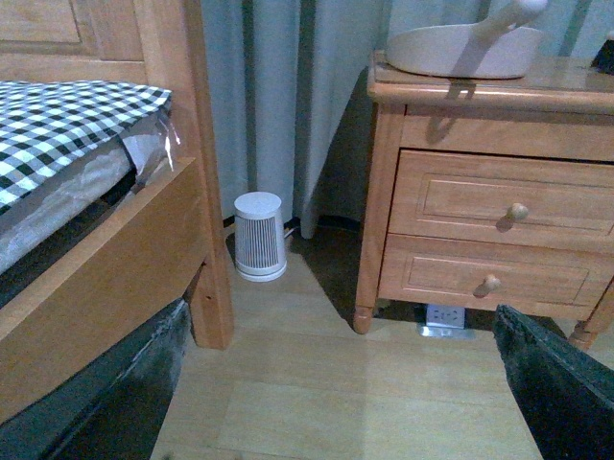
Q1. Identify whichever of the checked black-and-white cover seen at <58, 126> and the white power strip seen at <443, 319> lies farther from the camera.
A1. It would be the white power strip.

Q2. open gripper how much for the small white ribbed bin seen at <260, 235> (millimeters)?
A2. Maybe 113 millimeters.

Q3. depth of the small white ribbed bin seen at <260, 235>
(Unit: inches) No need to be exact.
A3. Roughly 35 inches from the viewpoint.

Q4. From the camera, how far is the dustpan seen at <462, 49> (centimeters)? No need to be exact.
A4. 51 centimeters.

